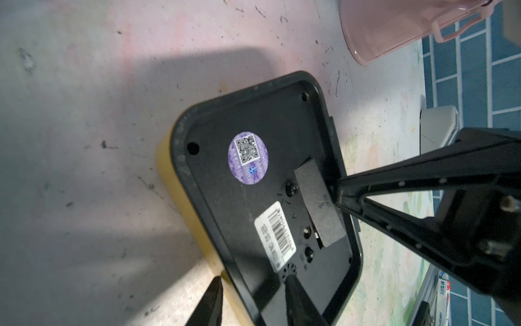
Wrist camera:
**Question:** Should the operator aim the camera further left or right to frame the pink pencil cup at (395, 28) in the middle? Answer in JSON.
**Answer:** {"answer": "right"}

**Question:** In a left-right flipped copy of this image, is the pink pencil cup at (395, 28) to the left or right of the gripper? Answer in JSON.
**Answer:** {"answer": "left"}

